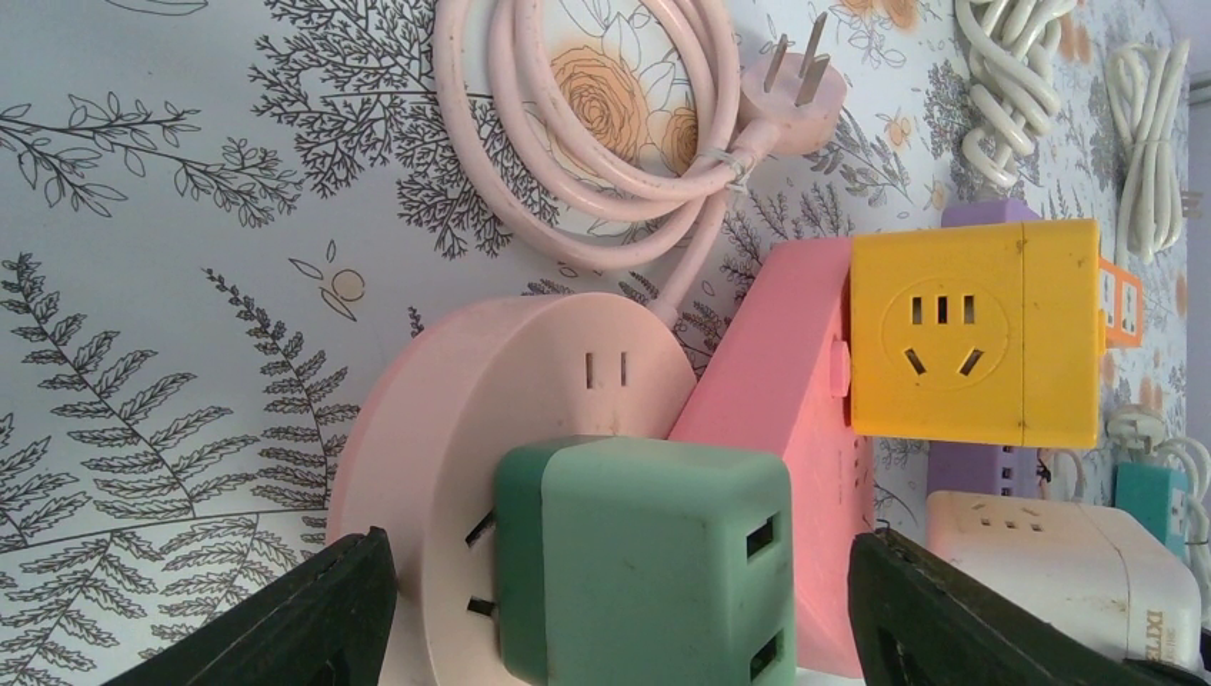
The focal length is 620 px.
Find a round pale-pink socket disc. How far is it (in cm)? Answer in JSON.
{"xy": [473, 415], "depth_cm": 10.5}
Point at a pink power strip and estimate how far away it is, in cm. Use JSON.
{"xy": [787, 372], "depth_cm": 15.8}
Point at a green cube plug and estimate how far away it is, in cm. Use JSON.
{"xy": [643, 559], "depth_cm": 8.8}
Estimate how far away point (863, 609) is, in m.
0.09
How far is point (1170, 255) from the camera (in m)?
0.61
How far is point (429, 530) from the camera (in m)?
0.10
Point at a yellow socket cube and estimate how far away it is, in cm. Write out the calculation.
Pixel: (971, 329)
Opposite edges: (977, 226), (977, 442)
Apparent span = 442 - 226 = 216 px
Real span: about 5.8 cm
Depth = focal length * real span / apparent span = 620 * 5.8 / 216 = 16.6 cm
